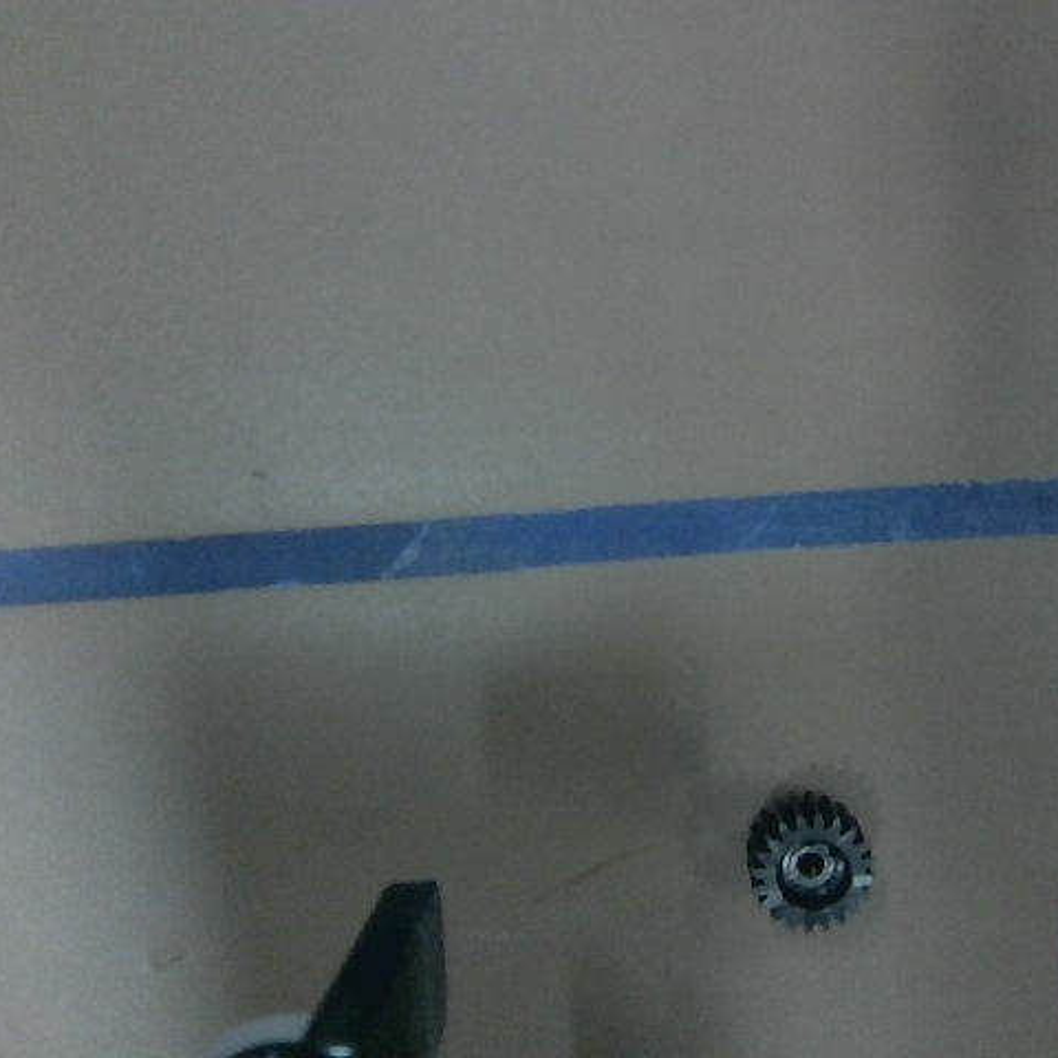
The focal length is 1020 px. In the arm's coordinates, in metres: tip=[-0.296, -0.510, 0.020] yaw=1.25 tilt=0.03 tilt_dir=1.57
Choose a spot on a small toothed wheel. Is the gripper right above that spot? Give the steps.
Small toothed wheel: pixel (810, 858)
Where the gripper would land: (732, 829)
Offset right in the image ≈ 0.014 m
Offset up in the image ≈ -0.004 m
Image right, in the arm's axes = (cos(yaw), sin(yaw)) = (cos(1.25), sin(1.25)) = (0.315, 0.949)
Image up, in the arm's axes = (-sin(yaw), cos(yaw)) = (-0.949, 0.315)
Move = offset right · image right + offset up · image up = 0.014 · (0.315, 0.949) + (-0.004) · (-0.949, 0.315) = (0.008, 0.012) m
New position = tip + move = (-0.296, -0.510) + (0.008, 0.012) = (-0.288, -0.498) m
Distance to move = √(0.008² + 0.012²) = 0.014 m
Lined up (within 0.02 m)? 0.014 < 0.02, so yes
